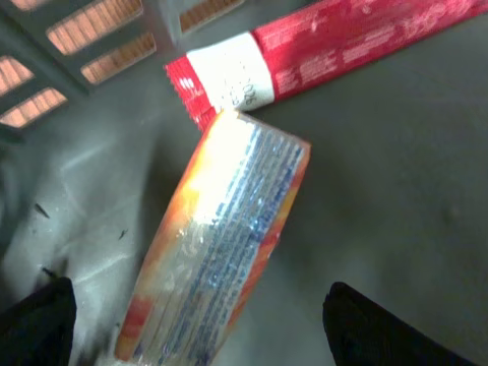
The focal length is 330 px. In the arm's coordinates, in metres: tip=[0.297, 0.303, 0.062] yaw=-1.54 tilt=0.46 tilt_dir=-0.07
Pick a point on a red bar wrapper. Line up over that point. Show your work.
Red bar wrapper: at (245, 72)
Going straight down, the gripper lands at: (194, 267)
Gap right in the image ≈ 0.018 m
Gap up in the image ≈ 0.075 m
Image right, in the arm's axes = (cos(yaw), sin(yaw)) = (cos(-1.54), sin(-1.54)) = (0.031, -1.000)
Image up, in the arm's axes = (-sin(yaw), cos(yaw)) = (1.000, 0.031)
Move = gap right · image right + gap up · image up = 0.018 · (0.031, -1.000) + 0.075 · (1.000, 0.031) = (0.076, -0.016) m
Target = tip + move = (0.297, 0.303) + (0.076, -0.016) = (0.373, 0.287) m
Length of the move = √(0.076² + (-0.016)²) = 0.078 m
Lined up before moving (within 0.02 m)? 0.078 ≥ 0.02, so no
